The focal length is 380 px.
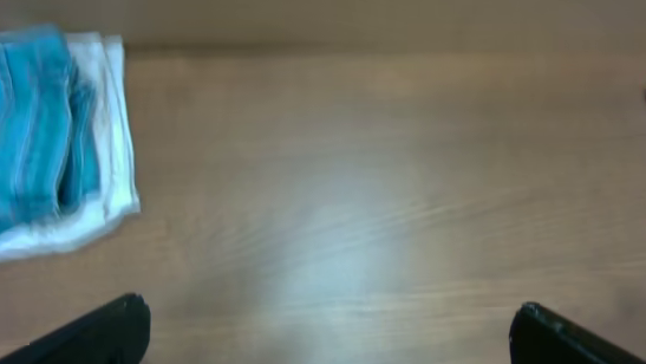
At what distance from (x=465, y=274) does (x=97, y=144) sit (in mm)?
499

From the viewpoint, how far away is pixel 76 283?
1.499 ft

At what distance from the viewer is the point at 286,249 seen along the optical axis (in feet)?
1.63

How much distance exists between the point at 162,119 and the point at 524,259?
0.54m

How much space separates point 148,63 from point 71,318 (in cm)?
34.9

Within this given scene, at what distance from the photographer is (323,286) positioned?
0.49 meters

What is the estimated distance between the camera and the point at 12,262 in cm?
45.6

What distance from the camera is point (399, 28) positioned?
570mm

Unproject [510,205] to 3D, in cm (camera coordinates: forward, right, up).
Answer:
(55.1, 27.4, -3.4)

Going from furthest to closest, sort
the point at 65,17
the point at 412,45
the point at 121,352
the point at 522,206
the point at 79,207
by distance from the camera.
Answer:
the point at 412,45 > the point at 522,206 > the point at 65,17 > the point at 79,207 > the point at 121,352

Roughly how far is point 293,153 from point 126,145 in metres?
0.21

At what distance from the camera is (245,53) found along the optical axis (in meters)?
0.58

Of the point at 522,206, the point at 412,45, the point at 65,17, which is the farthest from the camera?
the point at 412,45

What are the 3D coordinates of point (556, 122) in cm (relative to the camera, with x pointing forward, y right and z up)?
(60.6, 37.9, 9.7)

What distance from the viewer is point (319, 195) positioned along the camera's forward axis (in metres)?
0.52

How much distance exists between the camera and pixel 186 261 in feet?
1.57

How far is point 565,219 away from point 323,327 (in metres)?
0.39

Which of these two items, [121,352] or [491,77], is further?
[491,77]

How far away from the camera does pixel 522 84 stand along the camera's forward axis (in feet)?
2.04

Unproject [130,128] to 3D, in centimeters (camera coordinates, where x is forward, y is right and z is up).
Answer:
(52.3, -26.0, 7.3)

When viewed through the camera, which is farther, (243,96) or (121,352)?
(243,96)

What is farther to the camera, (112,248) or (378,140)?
(378,140)

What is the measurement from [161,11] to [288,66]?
0.605ft
